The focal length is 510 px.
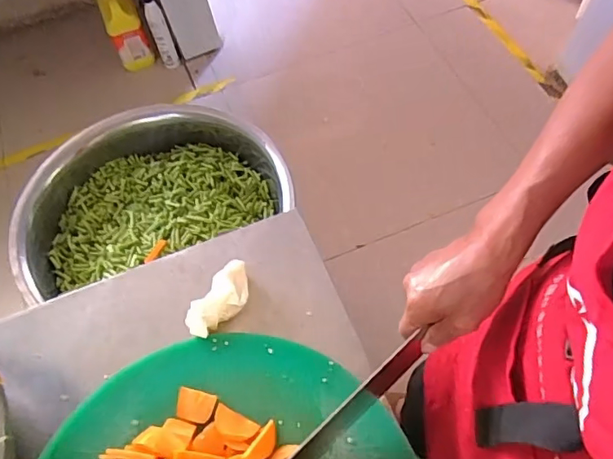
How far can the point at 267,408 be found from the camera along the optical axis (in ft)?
1.836

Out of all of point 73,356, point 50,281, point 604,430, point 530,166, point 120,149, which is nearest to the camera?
point 604,430

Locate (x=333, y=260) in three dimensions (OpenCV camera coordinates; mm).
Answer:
(84, 94, 1565)

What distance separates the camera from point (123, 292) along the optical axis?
673 mm

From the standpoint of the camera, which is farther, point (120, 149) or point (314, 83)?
point (314, 83)

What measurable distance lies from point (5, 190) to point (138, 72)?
0.702 meters

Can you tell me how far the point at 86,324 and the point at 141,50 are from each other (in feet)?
5.505

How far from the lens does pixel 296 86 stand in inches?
84.75

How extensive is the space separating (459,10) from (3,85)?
1911 millimetres

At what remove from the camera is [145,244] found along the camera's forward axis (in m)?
1.034

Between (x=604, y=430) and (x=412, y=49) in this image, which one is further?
(x=412, y=49)

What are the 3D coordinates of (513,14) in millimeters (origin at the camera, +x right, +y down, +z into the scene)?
(825, -860, 2040)

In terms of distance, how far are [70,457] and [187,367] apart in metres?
0.148

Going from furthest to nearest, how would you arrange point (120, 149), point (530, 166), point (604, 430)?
point (120, 149)
point (530, 166)
point (604, 430)

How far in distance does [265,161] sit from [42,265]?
528 millimetres

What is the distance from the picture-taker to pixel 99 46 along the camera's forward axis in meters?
2.094

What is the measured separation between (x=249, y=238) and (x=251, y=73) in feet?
5.241

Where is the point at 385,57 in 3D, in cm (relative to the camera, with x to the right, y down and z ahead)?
(35.2, -76.5, 226.8)

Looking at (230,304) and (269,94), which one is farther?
(269,94)

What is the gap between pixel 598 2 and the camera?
4.894 feet

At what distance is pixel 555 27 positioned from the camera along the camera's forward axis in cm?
189.2

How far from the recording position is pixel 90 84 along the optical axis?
213.1 centimetres

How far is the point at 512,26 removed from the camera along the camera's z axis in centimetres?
200.8
